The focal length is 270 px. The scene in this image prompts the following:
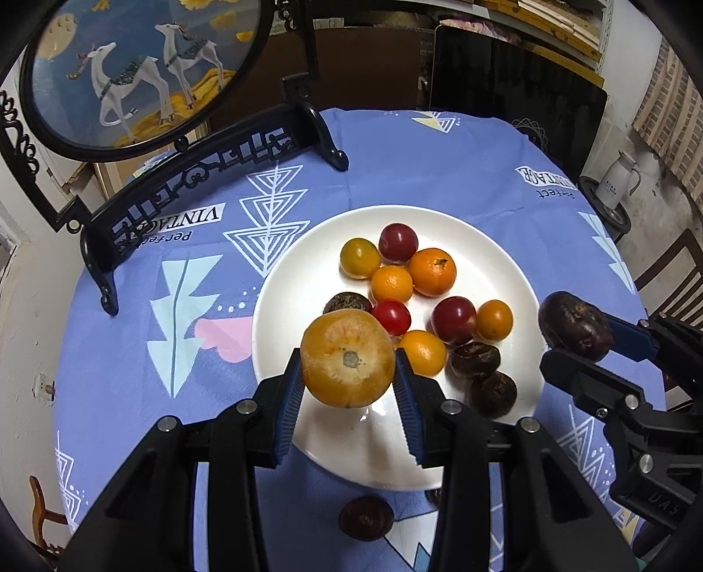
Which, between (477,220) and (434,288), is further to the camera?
(477,220)

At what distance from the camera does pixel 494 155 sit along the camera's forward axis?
0.369 metres

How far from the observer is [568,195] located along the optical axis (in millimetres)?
325

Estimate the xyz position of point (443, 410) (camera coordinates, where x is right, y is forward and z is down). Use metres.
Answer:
(0.029, 0.073, 0.037)

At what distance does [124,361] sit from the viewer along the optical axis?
219 millimetres

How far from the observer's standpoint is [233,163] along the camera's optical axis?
12.58 inches

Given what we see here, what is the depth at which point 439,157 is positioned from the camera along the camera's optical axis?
0.367m

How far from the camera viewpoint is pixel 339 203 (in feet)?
1.048

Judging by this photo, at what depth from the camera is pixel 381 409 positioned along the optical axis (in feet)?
0.644

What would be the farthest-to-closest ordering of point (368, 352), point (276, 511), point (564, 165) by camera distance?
point (564, 165), point (276, 511), point (368, 352)

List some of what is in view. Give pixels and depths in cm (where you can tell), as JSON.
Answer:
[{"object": "chair", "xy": [689, 244]}, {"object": "dark screen", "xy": [519, 84]}, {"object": "white plate", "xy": [308, 282], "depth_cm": 24.4}, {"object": "yellow-orange fruit", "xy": [348, 357], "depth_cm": 10.1}, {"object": "blue patterned cloth", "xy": [418, 167], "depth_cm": 35.4}]

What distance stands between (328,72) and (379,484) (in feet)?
3.623

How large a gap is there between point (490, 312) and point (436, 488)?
144 mm

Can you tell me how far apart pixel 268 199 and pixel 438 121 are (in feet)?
1.206

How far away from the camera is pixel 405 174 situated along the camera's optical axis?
34.5 centimetres

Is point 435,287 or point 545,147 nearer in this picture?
point 435,287

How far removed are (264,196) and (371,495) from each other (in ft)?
1.160

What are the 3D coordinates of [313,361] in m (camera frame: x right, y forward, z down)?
(-0.014, 0.102, 0.028)
